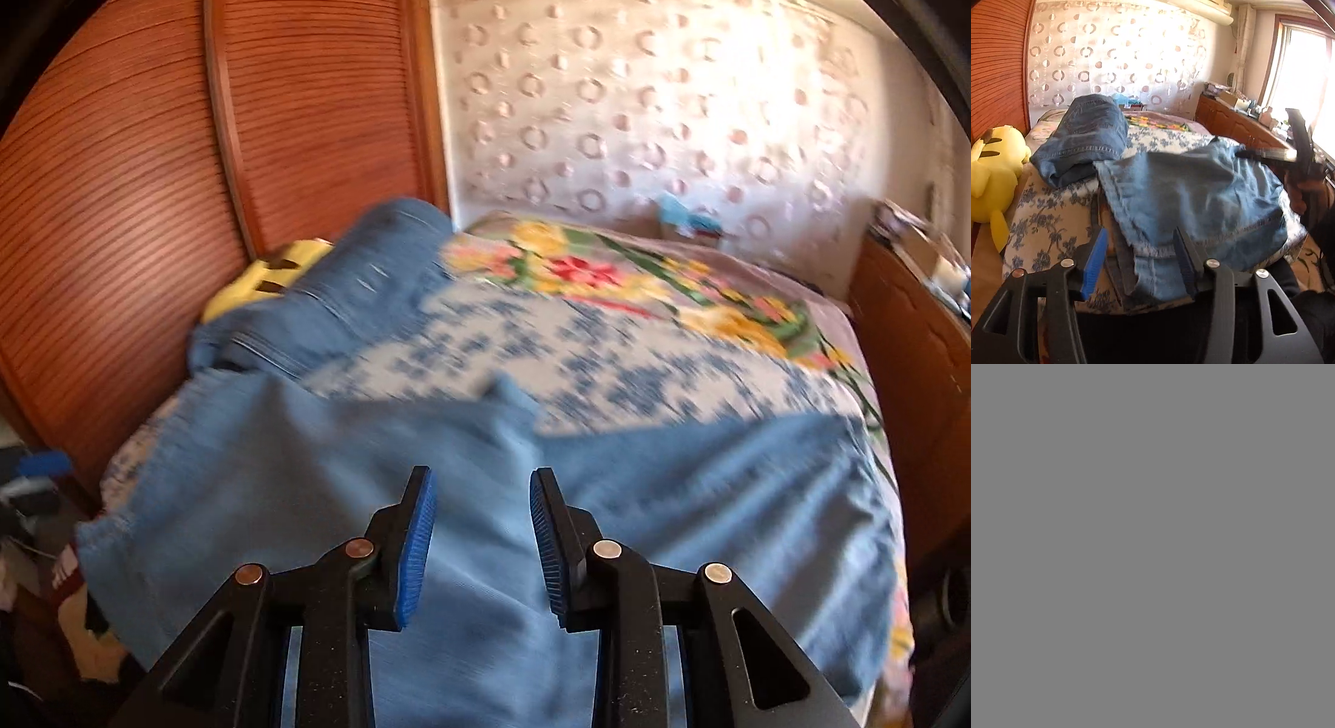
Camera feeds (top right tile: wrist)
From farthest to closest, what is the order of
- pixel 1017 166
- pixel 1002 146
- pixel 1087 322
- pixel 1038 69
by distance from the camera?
1. pixel 1038 69
2. pixel 1017 166
3. pixel 1002 146
4. pixel 1087 322

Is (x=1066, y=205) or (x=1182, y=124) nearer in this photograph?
(x=1066, y=205)

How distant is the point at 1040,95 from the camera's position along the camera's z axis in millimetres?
1466

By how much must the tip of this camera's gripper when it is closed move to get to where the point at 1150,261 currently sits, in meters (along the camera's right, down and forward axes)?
(0.008, 0.034, 0.020)

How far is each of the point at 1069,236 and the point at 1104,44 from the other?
197.0cm

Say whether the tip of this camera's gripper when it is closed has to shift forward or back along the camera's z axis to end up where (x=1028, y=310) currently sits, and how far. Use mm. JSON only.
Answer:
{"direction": "back", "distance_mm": 87}

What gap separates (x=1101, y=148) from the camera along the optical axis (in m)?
0.26

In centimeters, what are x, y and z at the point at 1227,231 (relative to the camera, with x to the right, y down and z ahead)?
(9.5, 6.0, 19.5)

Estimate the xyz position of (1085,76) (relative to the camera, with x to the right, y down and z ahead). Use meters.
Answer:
(-0.706, -1.165, 1.526)

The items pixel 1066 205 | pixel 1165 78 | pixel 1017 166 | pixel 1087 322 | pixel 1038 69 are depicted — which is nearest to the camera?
pixel 1087 322

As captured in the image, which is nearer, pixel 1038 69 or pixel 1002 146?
pixel 1002 146

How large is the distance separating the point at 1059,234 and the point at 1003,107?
852 mm

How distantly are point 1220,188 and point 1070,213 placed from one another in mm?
228

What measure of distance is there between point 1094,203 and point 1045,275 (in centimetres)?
16.1

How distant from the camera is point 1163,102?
2004mm

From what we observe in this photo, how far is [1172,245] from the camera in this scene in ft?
0.56

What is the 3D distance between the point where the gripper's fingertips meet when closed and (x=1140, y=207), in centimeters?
6.8

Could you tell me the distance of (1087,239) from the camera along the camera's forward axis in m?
0.20

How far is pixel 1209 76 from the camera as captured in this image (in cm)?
191.0

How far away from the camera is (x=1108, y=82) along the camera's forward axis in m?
1.66

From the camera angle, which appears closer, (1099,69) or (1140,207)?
(1140,207)

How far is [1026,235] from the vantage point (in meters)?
0.17

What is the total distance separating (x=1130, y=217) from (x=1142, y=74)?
2006 mm

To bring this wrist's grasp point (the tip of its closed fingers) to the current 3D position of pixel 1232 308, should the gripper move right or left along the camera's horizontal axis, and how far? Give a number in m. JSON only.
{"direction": "right", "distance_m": 0.039}

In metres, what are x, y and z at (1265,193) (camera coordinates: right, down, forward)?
(0.268, 0.024, 0.345)

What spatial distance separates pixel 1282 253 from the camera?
0.21 m

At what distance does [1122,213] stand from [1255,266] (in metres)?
0.20
